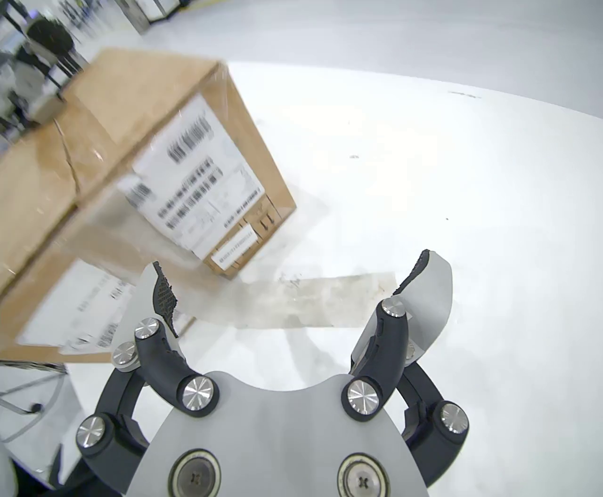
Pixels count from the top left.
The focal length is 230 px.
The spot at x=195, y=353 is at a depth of 234 millimetres.
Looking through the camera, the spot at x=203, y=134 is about 148 millimetres away.
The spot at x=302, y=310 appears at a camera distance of 216 millimetres.
